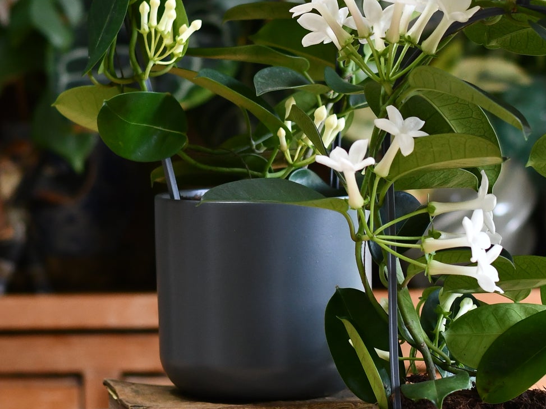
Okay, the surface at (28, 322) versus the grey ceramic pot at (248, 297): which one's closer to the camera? the grey ceramic pot at (248, 297)
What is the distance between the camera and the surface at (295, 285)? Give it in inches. 46.6 in
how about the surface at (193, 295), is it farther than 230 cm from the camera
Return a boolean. false
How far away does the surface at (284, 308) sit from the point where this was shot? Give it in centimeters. 118.4 cm
